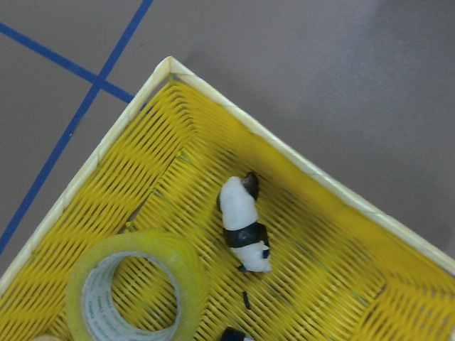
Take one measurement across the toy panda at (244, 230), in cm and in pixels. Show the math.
Actual size ≈ 8.0 cm
Edge pixels: (235, 176), (251, 271)
Apparent size = √((251 - 235)² + (271 - 176)²) = 96 px
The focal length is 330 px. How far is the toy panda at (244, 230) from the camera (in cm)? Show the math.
Depth = focal length × actual size / apparent size = 330 × 8.0 / 96 = 27.5 cm
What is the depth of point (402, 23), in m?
0.315
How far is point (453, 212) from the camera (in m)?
0.291
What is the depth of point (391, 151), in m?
0.303
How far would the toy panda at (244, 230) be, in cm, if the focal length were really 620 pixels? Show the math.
Depth = focal length × actual size / apparent size = 620 × 8.0 / 96 = 51.7 cm
